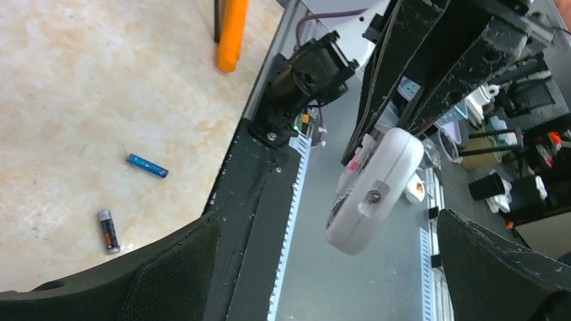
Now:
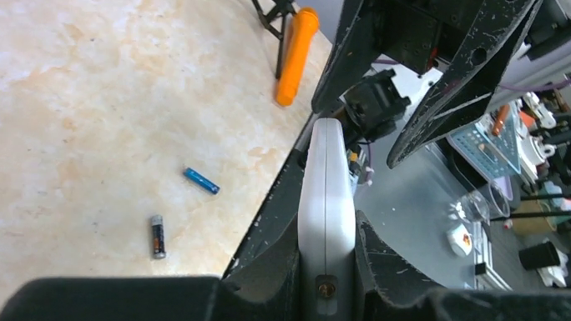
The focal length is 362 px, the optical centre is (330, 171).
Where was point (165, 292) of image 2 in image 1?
on the gripper
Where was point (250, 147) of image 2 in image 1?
[195, 122]
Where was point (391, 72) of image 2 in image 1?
[335, 35]
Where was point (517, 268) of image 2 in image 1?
[468, 199]
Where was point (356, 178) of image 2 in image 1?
[309, 140]
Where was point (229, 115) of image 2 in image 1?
[168, 89]
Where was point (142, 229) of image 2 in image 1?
[89, 226]
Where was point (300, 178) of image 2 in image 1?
[253, 148]
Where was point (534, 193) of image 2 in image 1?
[482, 129]
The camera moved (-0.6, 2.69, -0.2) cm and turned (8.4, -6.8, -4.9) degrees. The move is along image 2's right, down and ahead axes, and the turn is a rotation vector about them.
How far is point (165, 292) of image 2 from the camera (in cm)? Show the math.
Same point in image 1: it moves with the camera, so can't triangulate
Estimated depth ≈ 3.3 cm
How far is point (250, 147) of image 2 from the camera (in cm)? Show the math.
Same point in image 1: (195, 122)
Lens distortion: small
With the camera's turn undone = (195, 122) rotated by (-8.4, 6.8, 4.9) degrees = (245, 167)
Parallax in y = 167 − 147 = 20 px
Pixels from centre = 167 − 171 = -4 px
Depth = (focal length × move down − pixels from centre × move ahead) / parallax = (362 × 2.69 − (-4) × (-0.2)) / 20 = (973.78 − 0.8) / 20 = 972.98 / 20 = 48.6 cm
